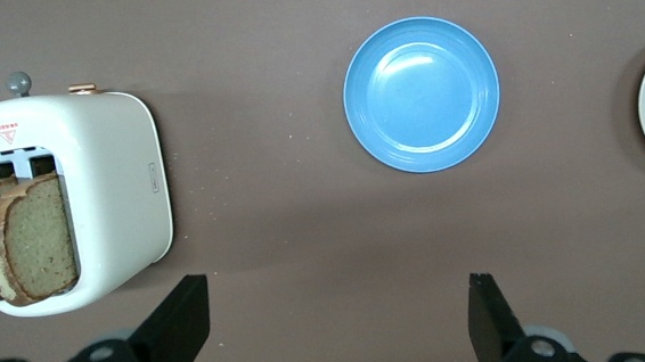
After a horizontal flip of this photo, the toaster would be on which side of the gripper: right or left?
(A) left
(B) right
B
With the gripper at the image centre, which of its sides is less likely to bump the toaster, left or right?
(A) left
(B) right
B
